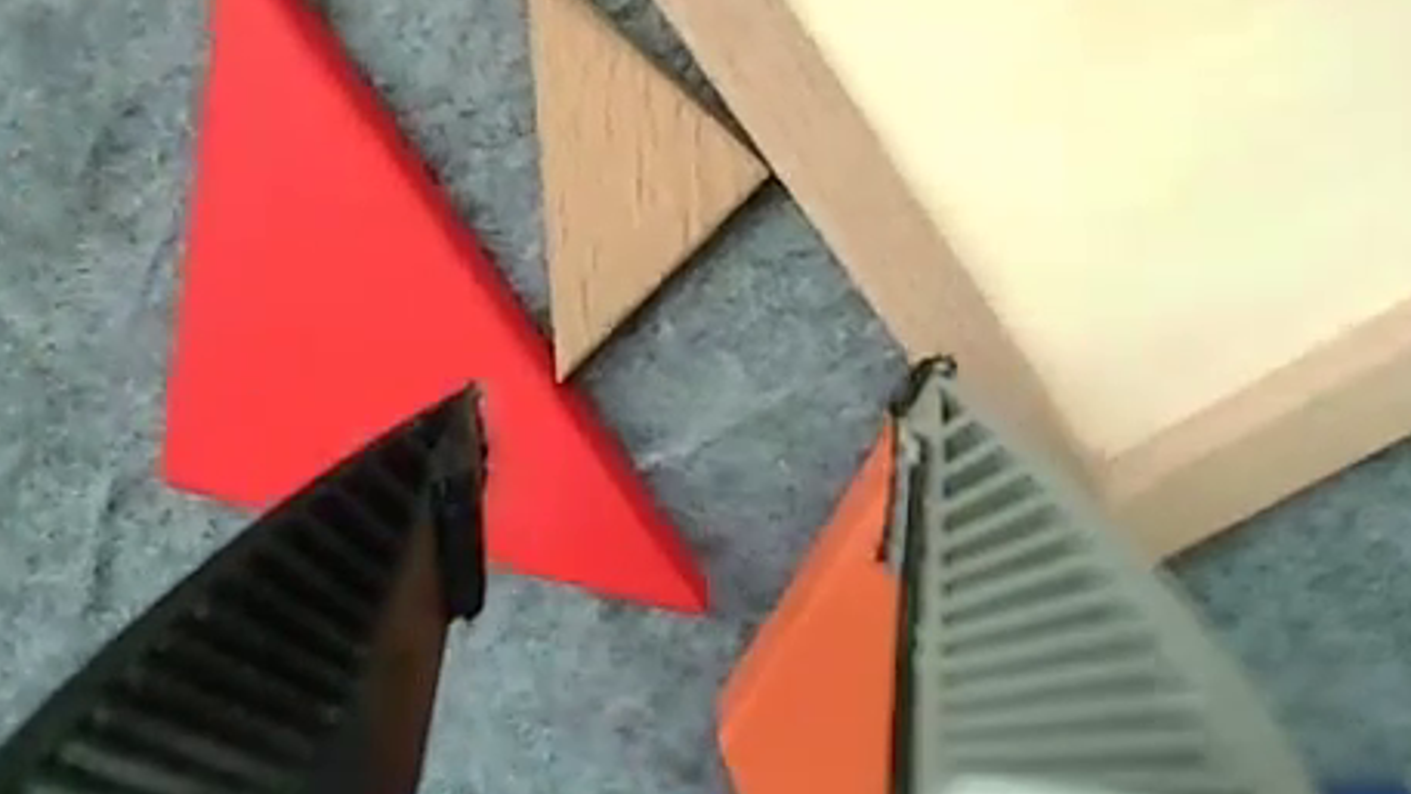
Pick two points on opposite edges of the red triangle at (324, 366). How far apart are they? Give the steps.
Real size: about 4.8 cm
Endpoints: (164, 475), (489, 254)
Size in pixels = sqrt((489 - 164)^2 + (475 - 254)^2) = 393 px
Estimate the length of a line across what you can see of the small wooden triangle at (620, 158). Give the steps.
Real size: about 2.3 cm
Endpoints: (540, 165), (753, 149)
Size in pixels = sqrt((753 - 540)^2 + (165 - 149)^2) = 214 px
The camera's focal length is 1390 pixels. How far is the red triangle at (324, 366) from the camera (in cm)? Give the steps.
Depth = focal length * real size / size in pixels = 1390 * 4.8 / 393 = 17.0 cm
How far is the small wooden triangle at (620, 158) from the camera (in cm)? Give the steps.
Depth = focal length * real size / size in pixels = 1390 * 2.3 / 214 = 14.9 cm
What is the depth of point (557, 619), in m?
0.180
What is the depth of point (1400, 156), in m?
0.147
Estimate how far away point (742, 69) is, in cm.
14.4
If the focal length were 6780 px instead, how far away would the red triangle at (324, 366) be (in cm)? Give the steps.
Depth = focal length * real size / size in pixels = 6780 * 4.8 / 393 = 82.8 cm
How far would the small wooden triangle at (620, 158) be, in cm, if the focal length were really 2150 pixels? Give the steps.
Depth = focal length * real size / size in pixels = 2150 * 2.3 / 214 = 23.1 cm
